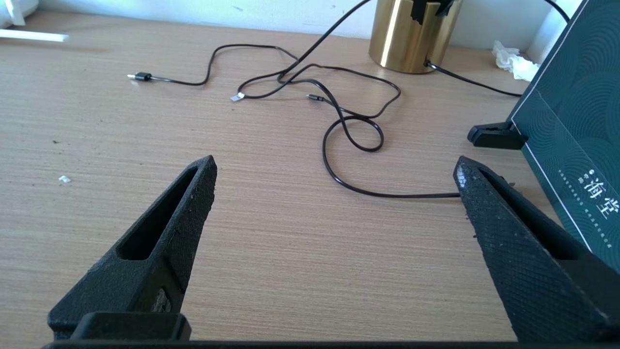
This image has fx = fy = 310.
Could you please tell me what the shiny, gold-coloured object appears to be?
It is a round, gold-coloured metallic base or container with a smooth, shiny surface.

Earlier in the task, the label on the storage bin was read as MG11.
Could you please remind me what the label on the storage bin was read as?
The storage bin's label was read as MG11.

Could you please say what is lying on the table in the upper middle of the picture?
Thin black cables

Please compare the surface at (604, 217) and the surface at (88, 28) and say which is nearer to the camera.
The surface at (604, 217).

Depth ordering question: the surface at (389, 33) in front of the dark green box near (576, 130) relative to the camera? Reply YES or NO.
NO.

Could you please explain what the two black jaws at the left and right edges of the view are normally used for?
They are normally used for gripping and holding objects.

